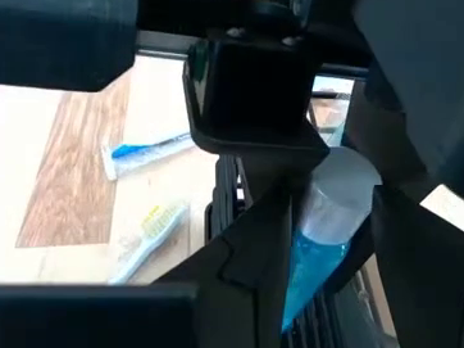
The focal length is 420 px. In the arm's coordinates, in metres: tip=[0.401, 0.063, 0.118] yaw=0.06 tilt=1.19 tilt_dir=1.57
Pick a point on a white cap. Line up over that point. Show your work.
White cap: at (341, 188)
Going straight down, the gripper lands at: (333, 201)
Error right in the picture ≈ 0.003 m
Error up in the picture ≈ 0.005 m
Picture right, in the arm's axes = (cos(yaw), sin(yaw)) = (cos(0.06), sin(0.06)) = (0.998, 0.060)
Picture up, in the arm's axes = (-sin(yaw), cos(yaw)) = (-0.060, 0.998)
Move = error right × picture right + error up × picture up = 0.003 × (0.998, 0.060) + 0.005 × (-0.060, 0.998) = (0.003, 0.005) m
New position = tip + move = (0.401, 0.063) + (0.003, 0.005) = (0.404, 0.068) m
Length of the move = √(0.003² + 0.005²) = 0.006 m
Already lined up (within 0.02 m)? 0.006 < 0.02, so yes
